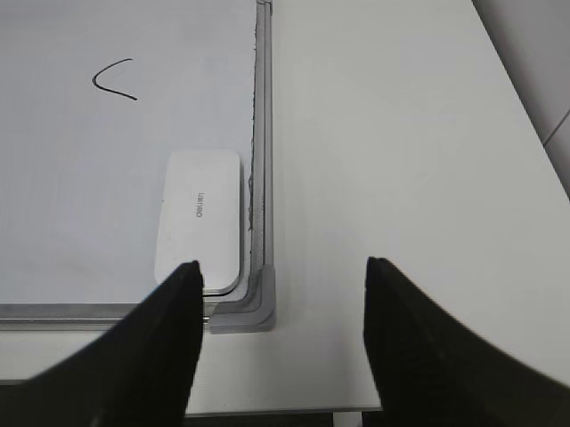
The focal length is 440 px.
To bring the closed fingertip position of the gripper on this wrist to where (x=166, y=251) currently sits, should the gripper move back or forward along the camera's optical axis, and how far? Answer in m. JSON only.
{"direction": "forward", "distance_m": 0.194}

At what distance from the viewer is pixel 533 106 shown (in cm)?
48.9

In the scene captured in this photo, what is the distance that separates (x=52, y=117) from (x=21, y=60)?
0.11m

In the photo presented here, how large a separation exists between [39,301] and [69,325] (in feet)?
0.10

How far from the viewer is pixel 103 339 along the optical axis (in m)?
0.08

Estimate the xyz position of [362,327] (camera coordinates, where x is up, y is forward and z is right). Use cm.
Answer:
(-9.9, 33.0, 5.6)

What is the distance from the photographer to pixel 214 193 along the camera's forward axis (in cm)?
34.4

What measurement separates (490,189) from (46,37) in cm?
50.8

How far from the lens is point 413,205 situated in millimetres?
396

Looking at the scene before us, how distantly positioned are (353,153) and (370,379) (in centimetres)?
21.0

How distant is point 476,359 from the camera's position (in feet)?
0.24

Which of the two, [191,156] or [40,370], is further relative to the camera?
[191,156]

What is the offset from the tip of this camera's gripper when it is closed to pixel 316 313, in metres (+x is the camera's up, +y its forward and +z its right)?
(-0.064, 0.214, 0.024)

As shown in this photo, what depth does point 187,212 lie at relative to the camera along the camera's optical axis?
1.093ft

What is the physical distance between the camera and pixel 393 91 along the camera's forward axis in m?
0.48

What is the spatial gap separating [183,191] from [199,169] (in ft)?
0.09

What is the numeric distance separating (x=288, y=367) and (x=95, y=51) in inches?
15.90

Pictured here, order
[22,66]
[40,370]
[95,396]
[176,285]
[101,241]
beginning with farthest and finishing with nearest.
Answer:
[22,66], [101,241], [40,370], [176,285], [95,396]

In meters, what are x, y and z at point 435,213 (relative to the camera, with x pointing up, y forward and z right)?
(-0.015, 0.391, 0.132)

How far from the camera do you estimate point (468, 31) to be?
21.76 inches

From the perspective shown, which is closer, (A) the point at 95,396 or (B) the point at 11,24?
(A) the point at 95,396

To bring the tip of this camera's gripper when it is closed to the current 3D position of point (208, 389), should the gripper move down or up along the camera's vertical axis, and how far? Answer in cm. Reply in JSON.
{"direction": "down", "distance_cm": 10.6}

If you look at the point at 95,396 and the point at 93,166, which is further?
the point at 93,166

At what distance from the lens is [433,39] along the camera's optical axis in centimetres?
54.1

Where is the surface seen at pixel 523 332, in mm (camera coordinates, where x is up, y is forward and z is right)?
(-102, 330, 177)

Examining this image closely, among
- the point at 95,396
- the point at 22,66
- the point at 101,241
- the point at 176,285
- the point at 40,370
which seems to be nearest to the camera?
the point at 95,396

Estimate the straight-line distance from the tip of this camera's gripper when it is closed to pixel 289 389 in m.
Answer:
0.21
